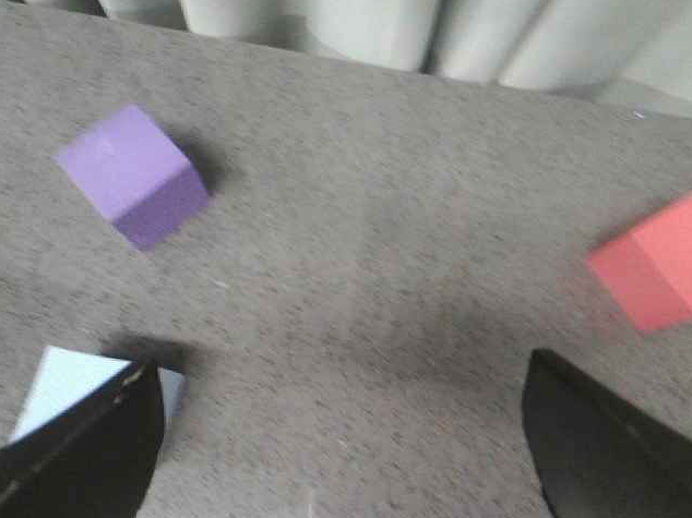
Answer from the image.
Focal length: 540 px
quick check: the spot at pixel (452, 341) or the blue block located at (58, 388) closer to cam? blue block located at (58, 388)
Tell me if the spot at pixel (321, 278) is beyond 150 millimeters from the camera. yes
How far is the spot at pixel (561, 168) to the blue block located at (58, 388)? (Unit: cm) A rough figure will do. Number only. 36
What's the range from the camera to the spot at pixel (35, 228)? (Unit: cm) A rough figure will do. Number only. 38
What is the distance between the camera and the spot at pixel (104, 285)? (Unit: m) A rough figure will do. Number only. 0.37
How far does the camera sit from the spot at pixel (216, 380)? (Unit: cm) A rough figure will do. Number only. 35
